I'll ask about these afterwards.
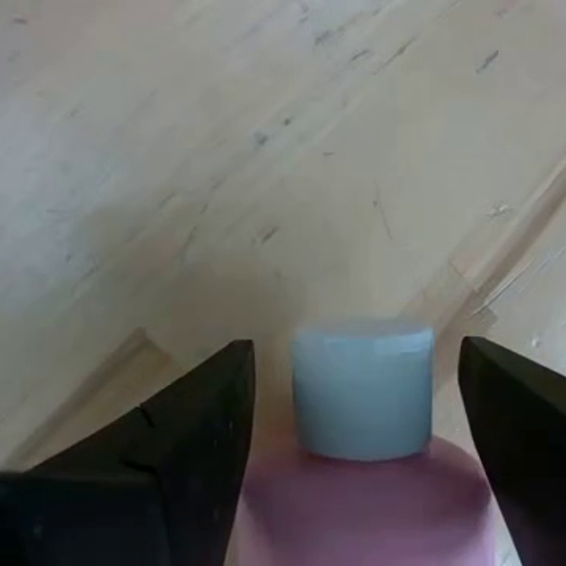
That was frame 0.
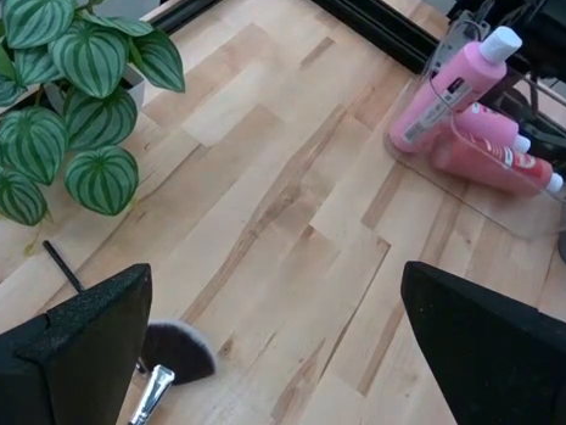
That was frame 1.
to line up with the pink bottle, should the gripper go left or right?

right

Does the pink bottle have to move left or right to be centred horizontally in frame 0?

left

